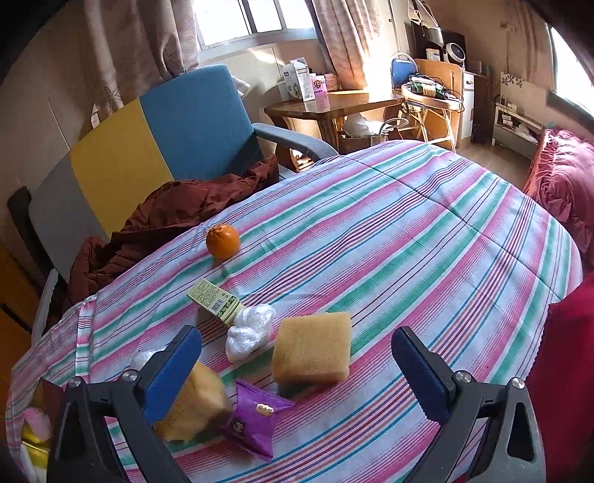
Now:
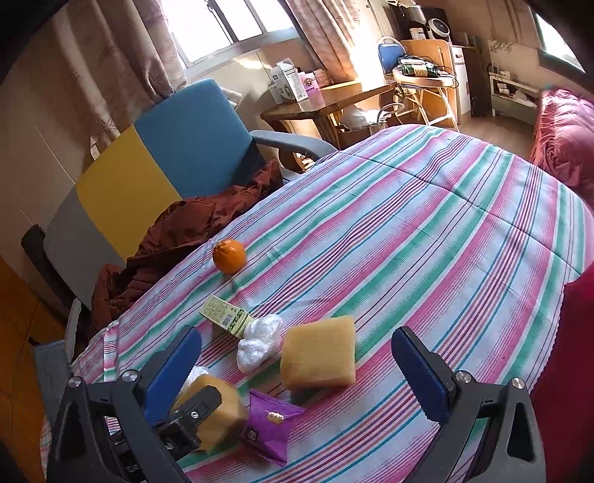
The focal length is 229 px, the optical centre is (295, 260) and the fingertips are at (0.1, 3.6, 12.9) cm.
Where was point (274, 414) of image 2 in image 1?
[263, 407]
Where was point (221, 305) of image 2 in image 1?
[211, 290]
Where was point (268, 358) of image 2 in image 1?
[258, 348]
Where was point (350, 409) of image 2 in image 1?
[339, 406]
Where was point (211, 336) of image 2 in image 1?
[197, 320]
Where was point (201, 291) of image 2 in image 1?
[188, 274]
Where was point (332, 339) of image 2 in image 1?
[328, 334]
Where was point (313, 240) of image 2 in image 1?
[310, 237]
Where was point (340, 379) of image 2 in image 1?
[333, 374]
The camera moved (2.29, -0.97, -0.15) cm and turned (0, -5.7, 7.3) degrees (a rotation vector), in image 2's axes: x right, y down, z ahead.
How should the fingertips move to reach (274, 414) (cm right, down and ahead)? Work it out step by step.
In image 1: (263, 407)
Lens distortion: noticeable, but triangulation still works here
With the camera's turn undone = (263, 407) rotated by (0, 5.7, -7.3) degrees = (305, 408)
Disparity in x = 305 - 274 = 31 px
Pixels from centre = 305 - 295 = 10 px
Depth = (focal length * move right - pixels from centre * move ahead) / disparity = (229 * 2.29 - 10 * (-0.15)) / 31 = (524.41 - (-1.5)) / 31 = 525.91 / 31 = 17.0 cm
Right of the camera ~ -1.9 cm
Down from the camera ~ 13.8 cm
From the fingertips = (right, down, depth) - fingertips = (-1.9, 13.8, 17.0) - (0.1, 3.6, 12.9) = (-2.0, 10.2, 4.1) cm
Between the fingers? no
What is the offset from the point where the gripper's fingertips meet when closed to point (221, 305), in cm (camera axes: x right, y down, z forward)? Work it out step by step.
In image 1: (211, 290)
Lens distortion: small
With the camera's turn undone = (211, 290) rotated by (0, 5.7, -7.3) degrees = (240, 298)
Disparity in x = 240 - 221 = 19 px
Pixels from centre = 240 - 295 = -55 px
Depth = (focal length * move right - pixels from centre * move ahead) / disparity = (229 * 2.29 - (-55) * (-0.15)) / 19 = (524.41 - 8.25) / 19 = 516.16 / 19 = 27.2 cm
Right of the camera ~ -9.3 cm
Down from the camera ~ 5.7 cm
From the fingertips = (right, down, depth) - fingertips = (-9.3, 5.7, 27.2) - (0.1, 3.6, 12.9) = (-9.4, 2.1, 14.3) cm
Between the fingers? no
